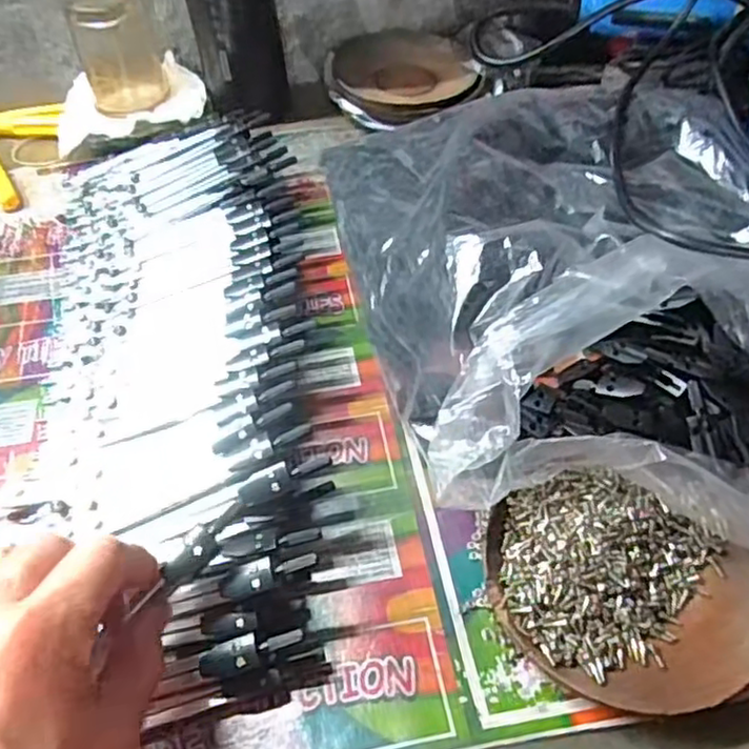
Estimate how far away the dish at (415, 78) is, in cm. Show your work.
Edge pixels: (331, 99), (465, 48)
Actual size ≈ 11.7 cm
Size in the image = √((465 − 331)² + (99 − 48)²) = 143 px
Focal length ≈ 700 px
Depth = focal length × actual size / size in the image = 700 × 11.7 / 143 = 57.3 cm
